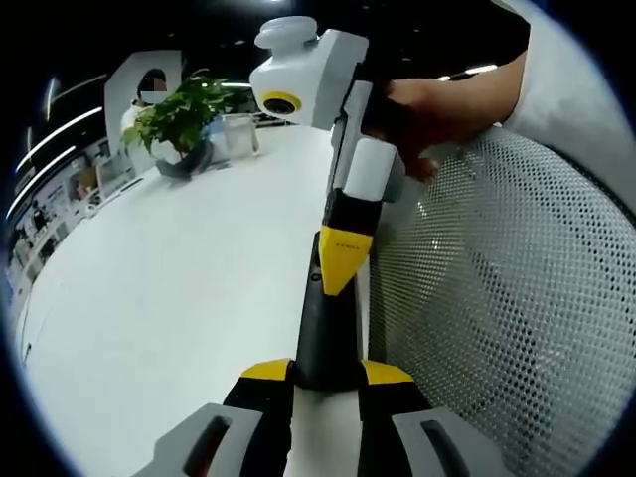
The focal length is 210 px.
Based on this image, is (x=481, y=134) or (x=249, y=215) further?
(x=249, y=215)

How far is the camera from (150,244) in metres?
0.227

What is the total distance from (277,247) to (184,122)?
53.9cm

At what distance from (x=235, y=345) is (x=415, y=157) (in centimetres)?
18.9

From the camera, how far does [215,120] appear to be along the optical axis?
1.485ft

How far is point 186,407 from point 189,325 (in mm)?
71

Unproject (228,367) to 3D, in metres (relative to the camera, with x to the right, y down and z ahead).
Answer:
(-0.069, 0.078, 0.118)

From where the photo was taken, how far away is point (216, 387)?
105 millimetres

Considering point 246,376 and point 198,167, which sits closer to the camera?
point 246,376

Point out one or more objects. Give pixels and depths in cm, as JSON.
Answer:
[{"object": "remote", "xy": [326, 333], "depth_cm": 12.1}]

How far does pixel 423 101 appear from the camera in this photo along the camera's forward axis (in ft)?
0.308

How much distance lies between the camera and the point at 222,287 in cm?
17.3

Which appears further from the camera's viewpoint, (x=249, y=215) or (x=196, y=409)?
(x=249, y=215)

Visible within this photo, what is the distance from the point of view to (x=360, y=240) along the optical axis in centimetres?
11.4

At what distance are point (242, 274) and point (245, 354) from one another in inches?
3.18

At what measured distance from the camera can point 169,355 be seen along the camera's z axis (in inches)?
4.58

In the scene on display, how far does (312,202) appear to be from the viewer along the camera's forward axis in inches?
11.59

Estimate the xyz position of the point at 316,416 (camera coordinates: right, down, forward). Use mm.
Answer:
(-7, 94, 95)
